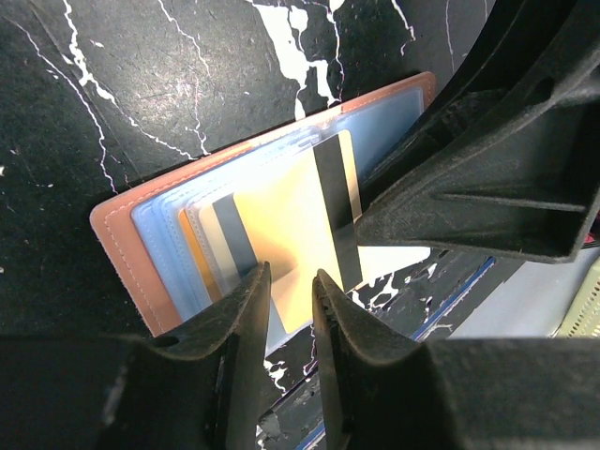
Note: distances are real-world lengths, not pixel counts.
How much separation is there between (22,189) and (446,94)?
150 millimetres

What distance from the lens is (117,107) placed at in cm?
10.4

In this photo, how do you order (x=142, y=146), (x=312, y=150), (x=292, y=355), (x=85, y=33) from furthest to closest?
1. (x=292, y=355)
2. (x=312, y=150)
3. (x=142, y=146)
4. (x=85, y=33)

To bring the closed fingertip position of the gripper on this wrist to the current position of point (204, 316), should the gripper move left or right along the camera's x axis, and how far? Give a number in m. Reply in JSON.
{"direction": "left", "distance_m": 0.020}

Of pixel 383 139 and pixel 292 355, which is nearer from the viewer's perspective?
pixel 383 139

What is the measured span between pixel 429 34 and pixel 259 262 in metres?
0.13

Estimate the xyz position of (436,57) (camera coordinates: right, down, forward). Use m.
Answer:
(0.068, -0.081, 0.174)

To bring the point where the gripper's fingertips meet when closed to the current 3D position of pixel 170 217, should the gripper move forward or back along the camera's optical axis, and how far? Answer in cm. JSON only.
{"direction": "back", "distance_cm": 2.9}

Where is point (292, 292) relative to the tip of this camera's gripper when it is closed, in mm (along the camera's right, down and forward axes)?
(2, 11, 17)

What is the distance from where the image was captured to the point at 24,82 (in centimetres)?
8.9

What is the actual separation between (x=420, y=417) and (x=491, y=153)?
0.387 ft

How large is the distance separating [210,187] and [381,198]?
0.218 feet

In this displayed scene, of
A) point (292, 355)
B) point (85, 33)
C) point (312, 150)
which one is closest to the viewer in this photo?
point (85, 33)

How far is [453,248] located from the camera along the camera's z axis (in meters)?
0.15

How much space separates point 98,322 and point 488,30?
0.18m

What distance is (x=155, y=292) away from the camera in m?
0.13

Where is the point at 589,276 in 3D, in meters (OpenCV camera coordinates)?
(0.526, 0.086, 0.645)

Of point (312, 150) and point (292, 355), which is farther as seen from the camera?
point (292, 355)

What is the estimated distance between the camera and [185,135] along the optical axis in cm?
11.9

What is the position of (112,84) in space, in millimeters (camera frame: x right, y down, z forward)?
(-50, -39, 100)

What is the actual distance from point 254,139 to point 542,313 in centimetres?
63.8

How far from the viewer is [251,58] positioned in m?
0.12

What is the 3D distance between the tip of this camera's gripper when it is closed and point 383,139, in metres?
0.07

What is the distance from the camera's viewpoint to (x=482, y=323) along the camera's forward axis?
40.6 centimetres

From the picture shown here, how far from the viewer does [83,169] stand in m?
0.10

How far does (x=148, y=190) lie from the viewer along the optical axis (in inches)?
4.59

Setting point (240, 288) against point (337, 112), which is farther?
point (337, 112)
